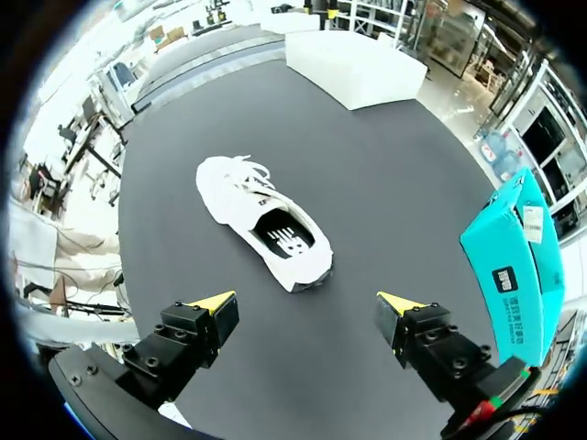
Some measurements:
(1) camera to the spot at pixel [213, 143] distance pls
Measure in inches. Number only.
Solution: 15.3
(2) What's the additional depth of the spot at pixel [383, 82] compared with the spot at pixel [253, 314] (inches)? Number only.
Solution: 4.0
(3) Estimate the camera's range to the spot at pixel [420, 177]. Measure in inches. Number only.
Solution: 14.2
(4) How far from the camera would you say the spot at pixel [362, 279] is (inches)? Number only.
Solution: 11.4
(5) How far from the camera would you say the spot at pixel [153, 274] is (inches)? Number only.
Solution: 11.0
